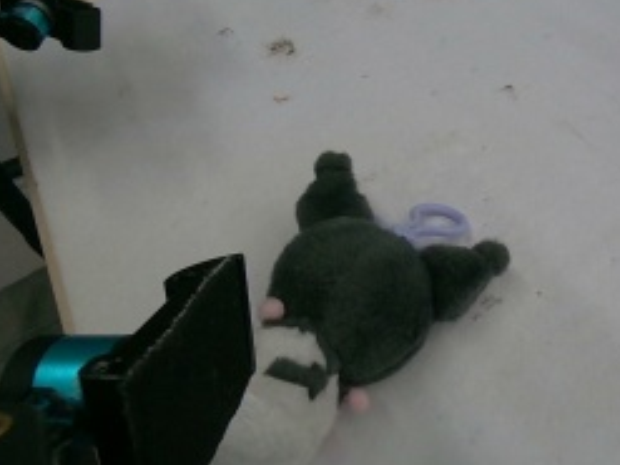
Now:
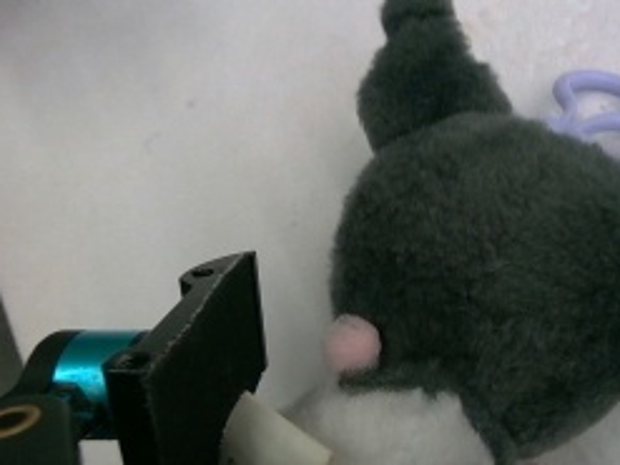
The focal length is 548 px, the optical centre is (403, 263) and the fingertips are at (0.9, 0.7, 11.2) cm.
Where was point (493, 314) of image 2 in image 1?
[333, 298]
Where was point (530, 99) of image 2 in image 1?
[402, 216]
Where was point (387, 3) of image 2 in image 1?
[318, 161]
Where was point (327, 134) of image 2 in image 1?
[282, 225]
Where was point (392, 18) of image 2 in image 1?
[318, 169]
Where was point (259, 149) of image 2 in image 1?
[242, 232]
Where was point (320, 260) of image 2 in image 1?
[266, 278]
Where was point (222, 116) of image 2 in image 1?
[222, 211]
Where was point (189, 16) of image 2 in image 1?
[211, 151]
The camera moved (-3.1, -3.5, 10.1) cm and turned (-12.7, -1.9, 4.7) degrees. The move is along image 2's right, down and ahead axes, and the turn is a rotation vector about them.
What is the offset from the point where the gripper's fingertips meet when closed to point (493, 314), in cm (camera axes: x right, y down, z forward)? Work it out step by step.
Match in image 1: (333, 298)
Lens distortion: small
Without the rotation = (333, 298) rotated by (12.7, 1.9, -4.7) degrees = (349, 181)
Shift in x = 349 − 493 = -144 px
Pixels from centre = 349 − 403 = -54 px
Depth = (focal length × move right − pixels from centre × move ahead) / shift = (548 × (-3.1) − (-54) × 10.1) / (-144) = (-1698.8 − (-545.4)) / (-144) = -1153.4 / (-144) = 8.0 cm
Right of the camera = (x − centre x) × depth / focal length = (493 − 403) × 8.0 / 548 = 1.3 cm
Down from the camera = (y − centre y) × depth / focal length = (314 − 263) × 8.0 / 548 = 0.7 cm
From the fingertips = (right, down, depth) − fingertips = (1.3, 0.7, 8.0) − (0.9, 0.7, 11.2) = (0.4, 0.0, -3.2) cm
Is that point where the fingertips would close? maybe
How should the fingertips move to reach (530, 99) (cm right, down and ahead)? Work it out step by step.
Match in image 1: (402, 216)
Lens distortion: small
Without the rotation = (402, 216) rotated by (12.7, 1.9, -4.7) degrees = (411, 89)
Shift in x = 411 − 530 = -119 px
Pixels from centre = 411 − 403 = 8 px
Depth = (focal length × move right − pixels from centre × move ahead) / shift = (548 × (-3.1) − 8 × 10.1) / (-119) = (-1698.8 − 80.8) / (-119) = -1779.6 / (-119) = 15.0 cm
Right of the camera = (x − centre x) × depth / focal length = (530 − 403) × 15.0 / 548 = 3.5 cm
Down from the camera = (y − centre y) × depth / focal length = (99 − 263) × 15.0 / 548 = -4.5 cm
From the fingertips = (right, down, depth) − fingertips = (3.5, -4.5, 15.0) − (0.9, 0.7, 11.2) = (2.6, -5.2, 3.8) cm
Is that point where the fingertips would close? no
